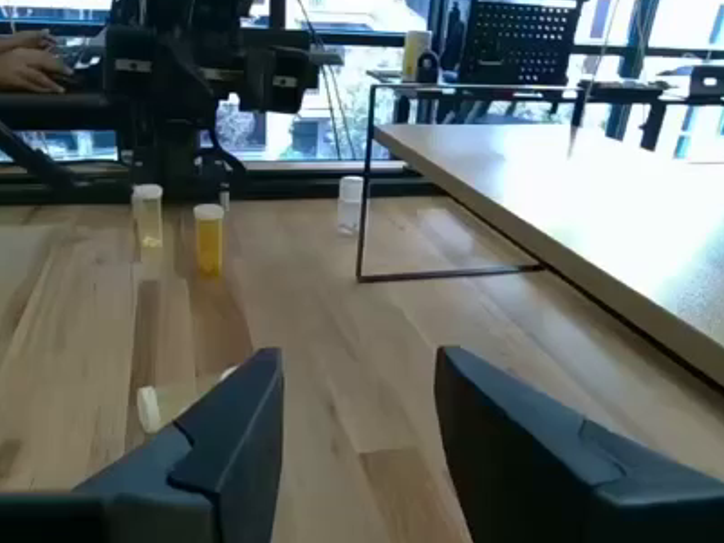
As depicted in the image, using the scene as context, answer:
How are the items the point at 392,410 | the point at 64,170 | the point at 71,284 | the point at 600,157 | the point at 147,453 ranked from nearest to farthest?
the point at 147,453
the point at 392,410
the point at 600,157
the point at 71,284
the point at 64,170

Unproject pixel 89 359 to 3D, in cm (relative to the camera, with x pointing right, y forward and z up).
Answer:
(-19.1, 39.5, -6.2)

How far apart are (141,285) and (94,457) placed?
21.5cm

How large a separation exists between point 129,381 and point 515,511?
35.3 cm

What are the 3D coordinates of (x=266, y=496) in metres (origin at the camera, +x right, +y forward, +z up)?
(-0.014, 0.084, -0.033)

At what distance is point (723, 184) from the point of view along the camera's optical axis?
0.391 m

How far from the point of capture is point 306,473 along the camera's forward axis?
0.323 metres

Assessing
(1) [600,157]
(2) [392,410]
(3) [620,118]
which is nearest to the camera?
(2) [392,410]

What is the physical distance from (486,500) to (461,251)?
56.6 centimetres

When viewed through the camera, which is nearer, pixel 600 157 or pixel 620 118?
pixel 600 157

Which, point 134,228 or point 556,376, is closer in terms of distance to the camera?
point 556,376

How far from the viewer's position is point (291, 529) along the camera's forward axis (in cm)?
28.8

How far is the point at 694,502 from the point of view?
4.8 cm

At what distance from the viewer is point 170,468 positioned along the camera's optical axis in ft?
0.200

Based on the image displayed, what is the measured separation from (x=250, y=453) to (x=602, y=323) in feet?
1.639

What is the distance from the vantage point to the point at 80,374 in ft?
1.244

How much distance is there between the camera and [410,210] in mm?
745

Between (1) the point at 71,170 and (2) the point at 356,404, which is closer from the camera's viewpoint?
(2) the point at 356,404

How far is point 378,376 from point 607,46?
4.065 metres

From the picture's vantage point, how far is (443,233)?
682 millimetres

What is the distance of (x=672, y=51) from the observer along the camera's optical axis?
13.253 feet

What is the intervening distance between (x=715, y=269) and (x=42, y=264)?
20.39 inches

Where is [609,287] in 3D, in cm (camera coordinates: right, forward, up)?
(9.9, 24.3, -0.6)
